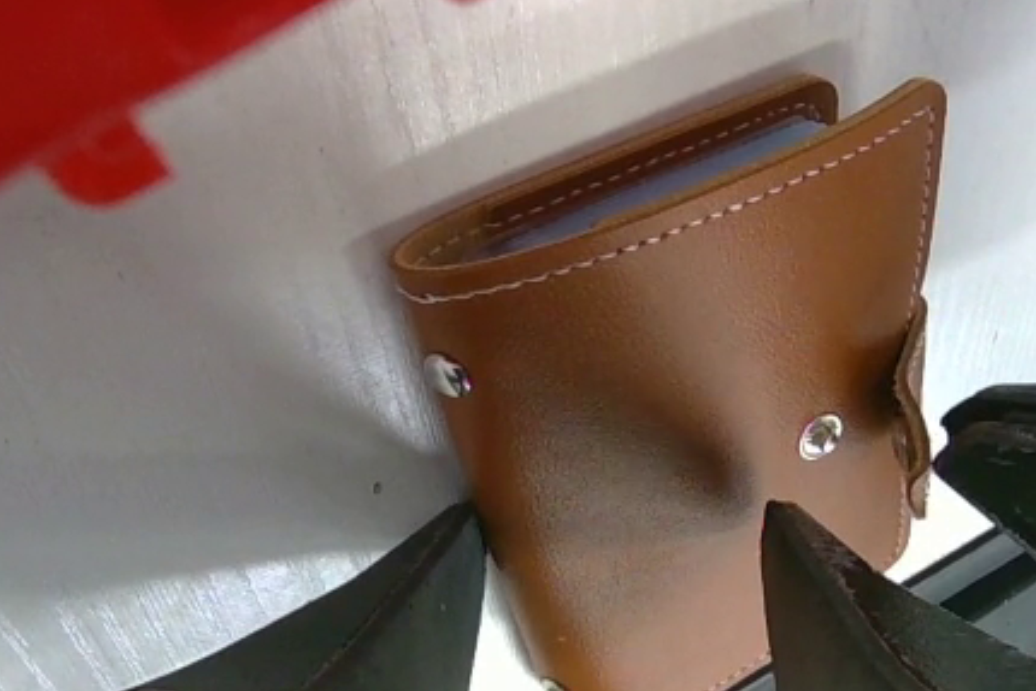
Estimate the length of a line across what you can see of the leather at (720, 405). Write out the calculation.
Real span: about 7.6 cm
Edge pixels: (473, 494), (924, 332)
Span in pixels = sqrt((924 - 473)^2 + (494 - 332)^2) = 479 px
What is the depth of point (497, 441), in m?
0.127
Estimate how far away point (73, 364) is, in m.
0.103
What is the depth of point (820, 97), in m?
0.139
